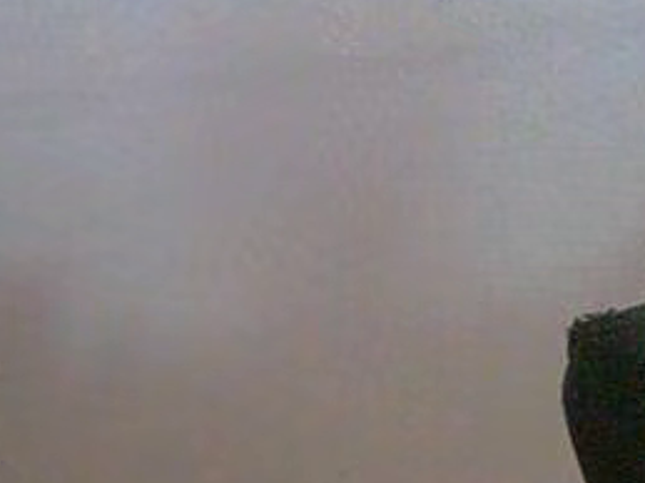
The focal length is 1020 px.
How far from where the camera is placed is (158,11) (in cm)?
42.1

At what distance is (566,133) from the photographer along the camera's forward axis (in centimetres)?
48.5

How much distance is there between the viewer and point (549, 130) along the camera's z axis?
0.483m

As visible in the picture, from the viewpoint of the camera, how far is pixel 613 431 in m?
0.094

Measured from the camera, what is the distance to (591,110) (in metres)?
0.479

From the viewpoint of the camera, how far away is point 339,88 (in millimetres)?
457
